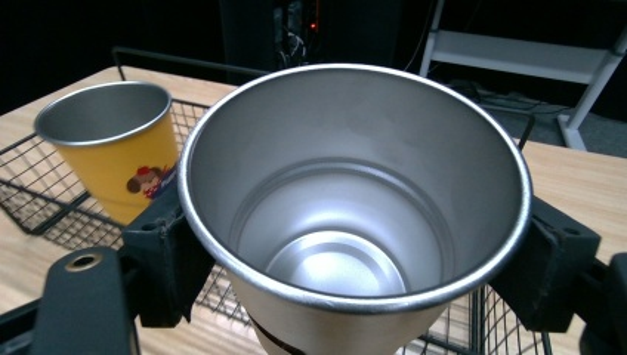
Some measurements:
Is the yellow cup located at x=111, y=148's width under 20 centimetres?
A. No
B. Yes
B
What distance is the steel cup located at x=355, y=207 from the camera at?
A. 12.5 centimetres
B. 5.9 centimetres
A
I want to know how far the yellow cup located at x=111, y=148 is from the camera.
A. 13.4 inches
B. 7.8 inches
B
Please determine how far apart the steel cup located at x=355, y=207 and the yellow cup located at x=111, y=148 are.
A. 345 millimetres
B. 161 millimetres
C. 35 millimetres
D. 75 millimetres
B
